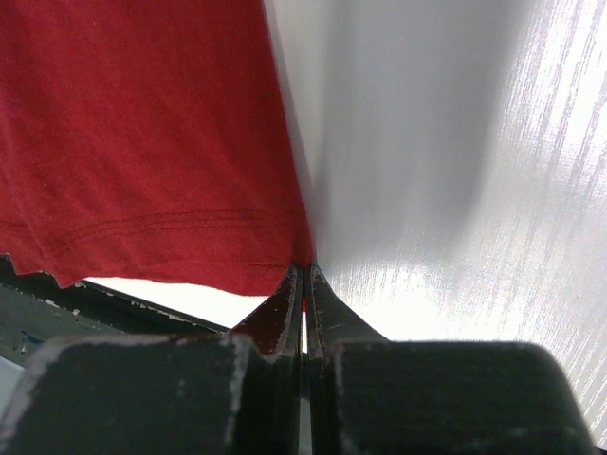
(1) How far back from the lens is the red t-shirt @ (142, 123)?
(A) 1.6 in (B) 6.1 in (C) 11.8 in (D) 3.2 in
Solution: B
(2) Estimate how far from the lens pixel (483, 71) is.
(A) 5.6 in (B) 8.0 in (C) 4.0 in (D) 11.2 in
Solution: C
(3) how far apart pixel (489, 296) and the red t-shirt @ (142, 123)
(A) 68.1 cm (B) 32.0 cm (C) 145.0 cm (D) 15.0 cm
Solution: D
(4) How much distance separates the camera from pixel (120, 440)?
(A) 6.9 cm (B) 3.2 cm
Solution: B
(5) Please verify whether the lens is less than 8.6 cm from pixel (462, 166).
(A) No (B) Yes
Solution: A
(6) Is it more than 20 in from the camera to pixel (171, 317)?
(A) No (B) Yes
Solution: A
